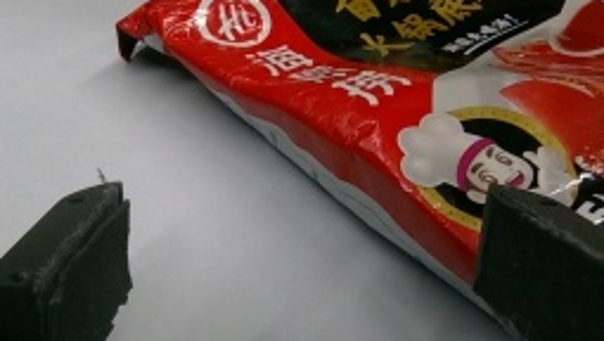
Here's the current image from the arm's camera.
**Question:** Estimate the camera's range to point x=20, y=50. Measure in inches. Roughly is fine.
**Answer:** Roughly 9 inches from the viewpoint.

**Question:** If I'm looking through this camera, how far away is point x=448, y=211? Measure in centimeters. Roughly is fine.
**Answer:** Approximately 12 centimeters.

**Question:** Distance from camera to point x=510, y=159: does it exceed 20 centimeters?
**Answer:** no

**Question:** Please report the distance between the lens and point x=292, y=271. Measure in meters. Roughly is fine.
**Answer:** Depth: 0.14 meters.

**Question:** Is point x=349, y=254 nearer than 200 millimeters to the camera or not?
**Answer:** yes

